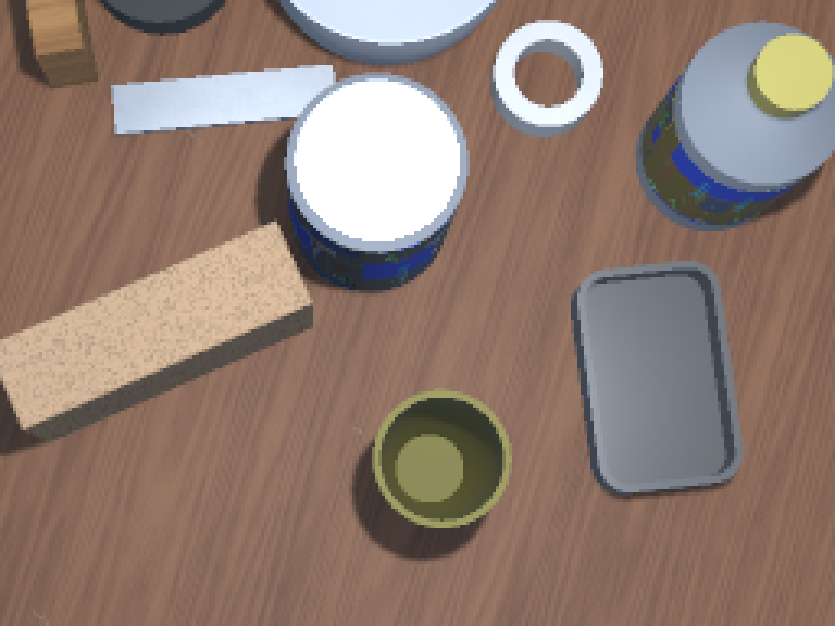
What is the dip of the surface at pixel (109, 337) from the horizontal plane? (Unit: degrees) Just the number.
0
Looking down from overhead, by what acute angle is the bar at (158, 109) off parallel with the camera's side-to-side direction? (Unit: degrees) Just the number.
6
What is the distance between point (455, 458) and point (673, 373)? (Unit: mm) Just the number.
108
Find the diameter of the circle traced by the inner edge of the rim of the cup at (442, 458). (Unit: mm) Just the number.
51
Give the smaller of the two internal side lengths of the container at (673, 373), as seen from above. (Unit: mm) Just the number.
58
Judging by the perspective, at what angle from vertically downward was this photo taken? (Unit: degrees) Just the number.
9
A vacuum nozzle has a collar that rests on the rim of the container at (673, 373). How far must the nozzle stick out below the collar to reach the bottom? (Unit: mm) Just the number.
18
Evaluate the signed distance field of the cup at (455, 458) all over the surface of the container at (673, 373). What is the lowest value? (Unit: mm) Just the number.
50
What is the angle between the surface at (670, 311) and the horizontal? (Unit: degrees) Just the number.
0
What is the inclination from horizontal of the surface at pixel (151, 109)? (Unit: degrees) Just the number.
0
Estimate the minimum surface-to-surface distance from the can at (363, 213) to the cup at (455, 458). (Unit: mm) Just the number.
56
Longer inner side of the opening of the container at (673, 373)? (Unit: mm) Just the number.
94
